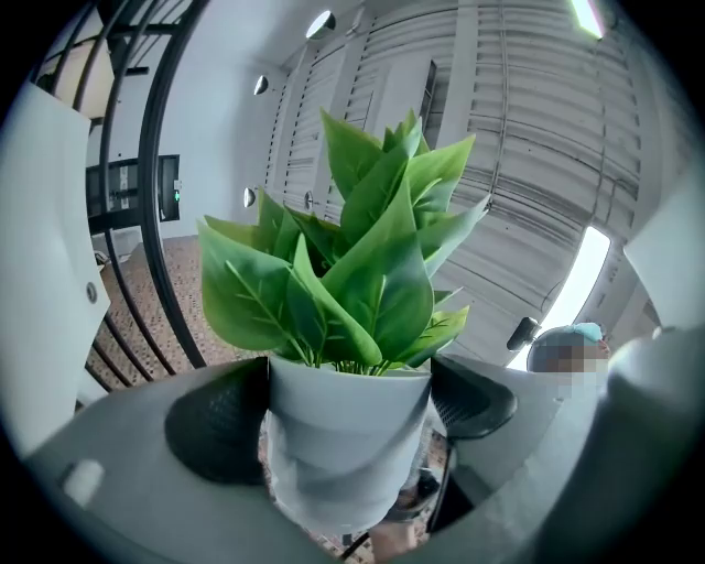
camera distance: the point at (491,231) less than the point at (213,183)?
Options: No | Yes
Yes
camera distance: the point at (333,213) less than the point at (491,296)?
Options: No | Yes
No
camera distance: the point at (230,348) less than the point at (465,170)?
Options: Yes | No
No
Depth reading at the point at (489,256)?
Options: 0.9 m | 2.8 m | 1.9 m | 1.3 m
1.3 m
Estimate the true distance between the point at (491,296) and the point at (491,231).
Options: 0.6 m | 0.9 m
0.6 m
